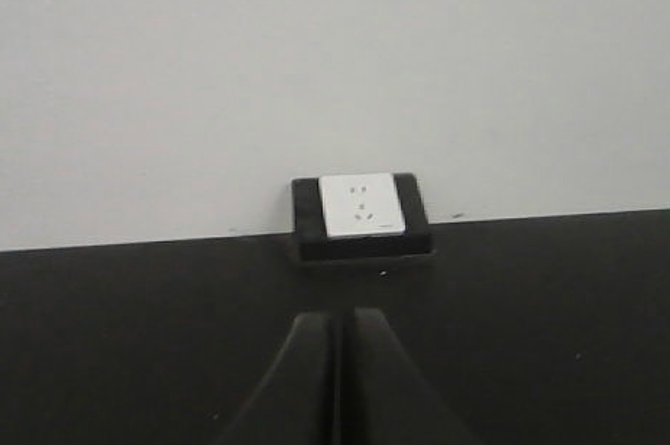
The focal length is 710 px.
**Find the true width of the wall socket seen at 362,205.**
Measured across, the wall socket seen at 362,205 comes to 0.087 m.

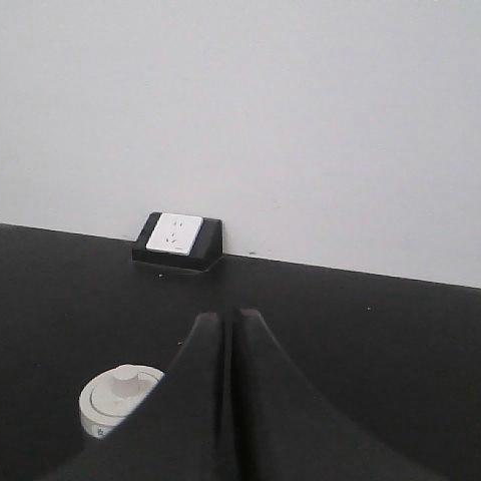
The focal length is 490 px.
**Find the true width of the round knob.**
Measured across, the round knob comes to 0.022 m.

